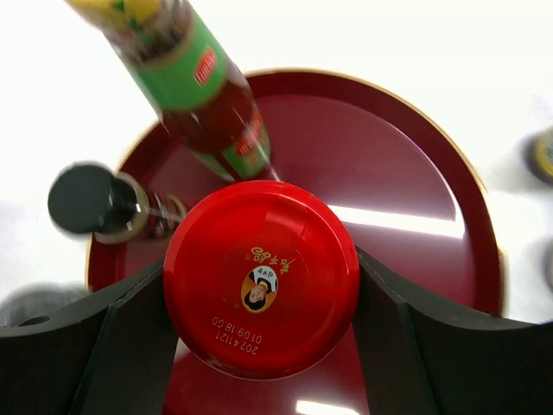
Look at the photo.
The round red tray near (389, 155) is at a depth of 26.8 centimeters.
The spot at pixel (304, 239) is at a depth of 10.8 centimeters.
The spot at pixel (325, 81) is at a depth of 26.4 centimeters.
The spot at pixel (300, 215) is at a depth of 11.0 centimeters.
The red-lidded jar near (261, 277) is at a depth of 10.6 centimeters.
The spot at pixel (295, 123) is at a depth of 28.0 centimeters.
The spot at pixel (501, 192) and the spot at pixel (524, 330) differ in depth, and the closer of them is the spot at pixel (524, 330).
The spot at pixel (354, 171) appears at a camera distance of 27.0 centimeters.
